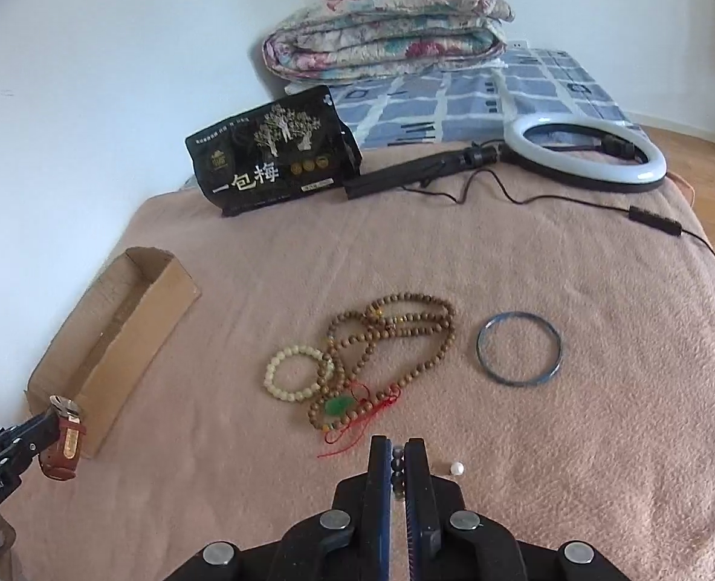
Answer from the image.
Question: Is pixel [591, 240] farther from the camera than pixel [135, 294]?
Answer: no

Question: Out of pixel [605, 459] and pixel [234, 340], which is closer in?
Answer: pixel [605, 459]

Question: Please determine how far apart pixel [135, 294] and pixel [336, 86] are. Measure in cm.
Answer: approximately 89.9 centimetres

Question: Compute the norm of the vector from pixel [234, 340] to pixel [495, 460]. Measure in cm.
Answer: approximately 27.1 centimetres

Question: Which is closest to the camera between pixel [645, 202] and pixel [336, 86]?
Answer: pixel [645, 202]

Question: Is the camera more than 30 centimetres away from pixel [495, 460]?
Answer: no

